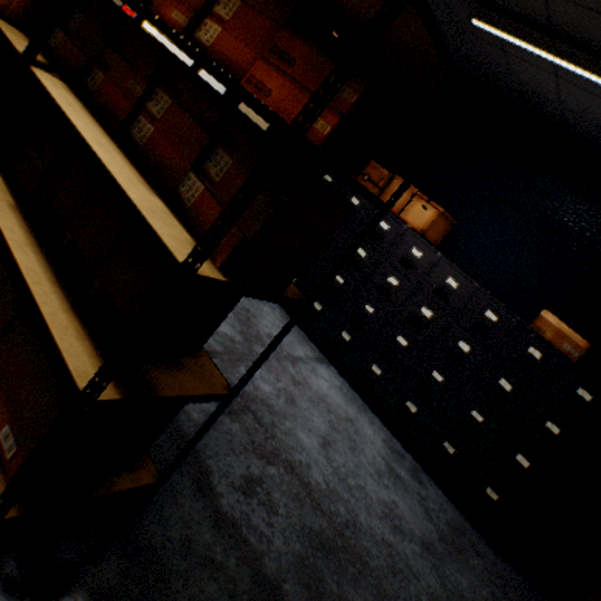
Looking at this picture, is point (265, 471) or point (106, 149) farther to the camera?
point (265, 471)

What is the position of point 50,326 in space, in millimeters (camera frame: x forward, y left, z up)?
(1416, 680, -56)

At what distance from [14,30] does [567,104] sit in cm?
390

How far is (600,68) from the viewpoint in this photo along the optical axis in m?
2.84

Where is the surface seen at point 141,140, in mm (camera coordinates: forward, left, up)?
(1713, 559, 576)

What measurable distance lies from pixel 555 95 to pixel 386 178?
62.0 inches

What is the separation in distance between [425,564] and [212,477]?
1.38 m

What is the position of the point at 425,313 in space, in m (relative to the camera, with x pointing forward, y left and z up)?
(4.05, -1.02, -0.08)

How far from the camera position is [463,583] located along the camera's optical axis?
303cm

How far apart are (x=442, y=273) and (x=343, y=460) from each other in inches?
66.8

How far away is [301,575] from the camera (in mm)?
2201

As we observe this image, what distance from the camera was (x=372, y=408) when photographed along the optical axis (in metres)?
4.20

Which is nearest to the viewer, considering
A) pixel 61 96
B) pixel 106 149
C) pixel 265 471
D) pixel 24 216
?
pixel 106 149

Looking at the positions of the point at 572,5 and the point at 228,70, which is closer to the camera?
the point at 228,70

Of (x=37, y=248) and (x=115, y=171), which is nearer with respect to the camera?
(x=115, y=171)

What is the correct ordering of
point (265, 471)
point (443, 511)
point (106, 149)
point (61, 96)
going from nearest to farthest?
point (106, 149)
point (61, 96)
point (265, 471)
point (443, 511)

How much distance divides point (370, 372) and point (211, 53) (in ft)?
10.2

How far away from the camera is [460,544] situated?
339 centimetres

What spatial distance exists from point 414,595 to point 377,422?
5.05ft

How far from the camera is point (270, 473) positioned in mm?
2595

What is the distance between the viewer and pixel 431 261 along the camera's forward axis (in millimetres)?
4076

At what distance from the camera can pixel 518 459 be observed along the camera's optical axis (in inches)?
142

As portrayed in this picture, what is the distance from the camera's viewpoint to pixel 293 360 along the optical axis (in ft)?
12.9
